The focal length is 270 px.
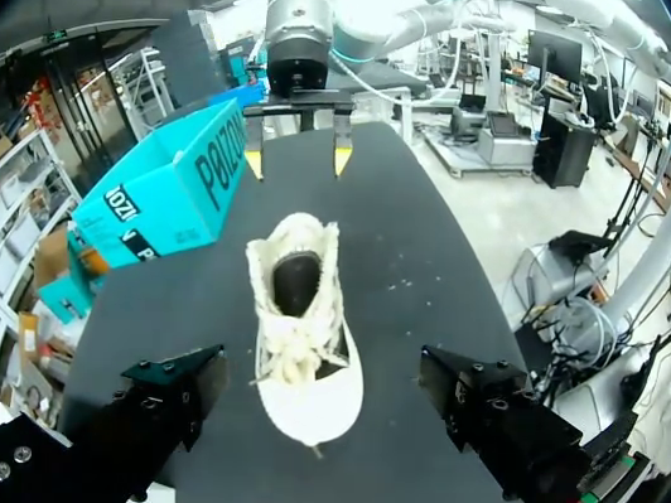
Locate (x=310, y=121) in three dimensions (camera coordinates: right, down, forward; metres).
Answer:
(-0.119, -0.666, 1.250)

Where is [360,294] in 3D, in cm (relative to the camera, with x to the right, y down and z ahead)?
(2.9, 5.0, 30.9)

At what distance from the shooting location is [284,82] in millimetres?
265

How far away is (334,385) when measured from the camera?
194mm

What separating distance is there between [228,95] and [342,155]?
1.34 meters

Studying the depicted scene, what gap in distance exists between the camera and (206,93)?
1387 mm

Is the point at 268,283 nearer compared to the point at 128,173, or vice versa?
the point at 268,283

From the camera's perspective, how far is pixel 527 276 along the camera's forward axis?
842 millimetres

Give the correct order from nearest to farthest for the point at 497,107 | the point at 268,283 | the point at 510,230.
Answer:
the point at 268,283
the point at 510,230
the point at 497,107

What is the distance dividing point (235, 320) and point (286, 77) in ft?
0.98

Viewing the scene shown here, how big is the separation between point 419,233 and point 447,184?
1515mm

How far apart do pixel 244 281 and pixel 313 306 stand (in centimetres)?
17.8

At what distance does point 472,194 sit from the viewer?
155.8cm

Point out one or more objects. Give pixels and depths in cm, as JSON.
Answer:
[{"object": "shoebox", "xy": [162, 188], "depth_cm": 32.4}]

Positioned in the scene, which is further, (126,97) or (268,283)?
(126,97)

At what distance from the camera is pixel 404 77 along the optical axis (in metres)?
1.23

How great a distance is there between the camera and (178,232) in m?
0.39

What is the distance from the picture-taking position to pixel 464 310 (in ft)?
0.89
